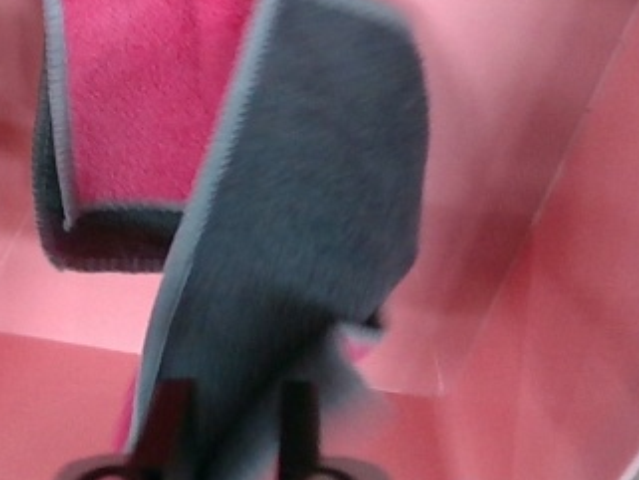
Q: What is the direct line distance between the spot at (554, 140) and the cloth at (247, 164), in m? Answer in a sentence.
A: distance from the spot at (554, 140) to the cloth at (247, 164) is roughly 0.137 m
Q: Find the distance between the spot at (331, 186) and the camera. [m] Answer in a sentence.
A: Seen from the camera, the spot at (331, 186) lies at a depth of 0.200 m.
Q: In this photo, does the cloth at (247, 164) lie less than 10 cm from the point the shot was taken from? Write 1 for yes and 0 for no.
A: 0
